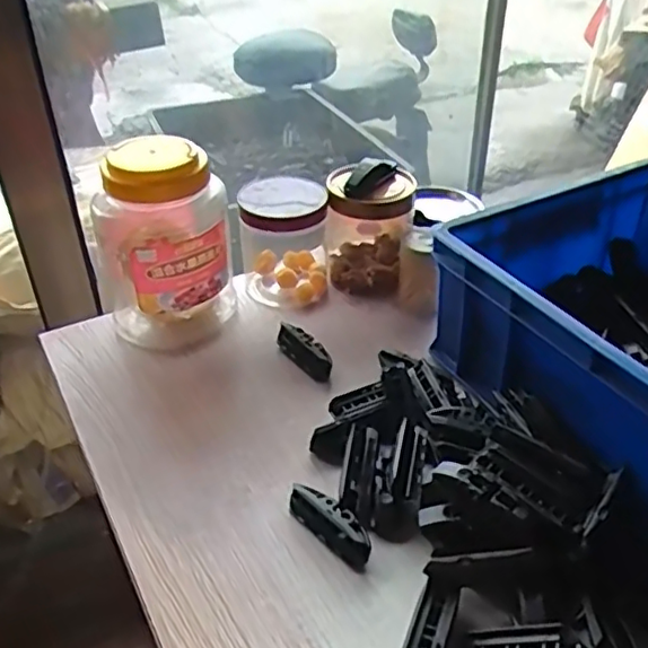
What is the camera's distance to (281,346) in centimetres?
61.1

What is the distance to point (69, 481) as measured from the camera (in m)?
1.262

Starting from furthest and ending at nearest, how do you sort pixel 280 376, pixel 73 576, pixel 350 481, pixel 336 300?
pixel 73 576 > pixel 336 300 > pixel 280 376 > pixel 350 481

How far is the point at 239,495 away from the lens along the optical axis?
0.483 meters

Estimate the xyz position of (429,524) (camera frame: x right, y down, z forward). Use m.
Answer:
(0.065, 0.124, 0.419)

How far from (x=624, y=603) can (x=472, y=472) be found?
0.118m

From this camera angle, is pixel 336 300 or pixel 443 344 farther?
pixel 336 300

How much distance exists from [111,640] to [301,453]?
0.828 m

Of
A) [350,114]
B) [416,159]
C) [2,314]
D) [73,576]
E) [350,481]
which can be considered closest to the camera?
[350,481]

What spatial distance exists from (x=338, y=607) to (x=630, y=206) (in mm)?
455

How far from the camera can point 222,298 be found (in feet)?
2.072

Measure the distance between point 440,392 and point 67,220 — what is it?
648mm

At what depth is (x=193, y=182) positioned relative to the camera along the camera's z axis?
538 mm

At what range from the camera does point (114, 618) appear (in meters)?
1.165

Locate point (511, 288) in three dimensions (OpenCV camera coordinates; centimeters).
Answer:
(13.2, -2.5, 47.5)

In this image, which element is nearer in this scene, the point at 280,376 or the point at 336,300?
the point at 280,376

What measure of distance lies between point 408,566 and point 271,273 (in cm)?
35.8

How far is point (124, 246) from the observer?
1.867 ft

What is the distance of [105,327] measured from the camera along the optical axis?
2.048 ft

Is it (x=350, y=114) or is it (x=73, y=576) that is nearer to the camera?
(x=73, y=576)

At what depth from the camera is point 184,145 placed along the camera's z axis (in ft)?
1.793

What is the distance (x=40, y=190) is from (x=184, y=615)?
657 millimetres

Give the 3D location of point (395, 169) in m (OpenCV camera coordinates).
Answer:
(0.070, -0.151, 0.663)
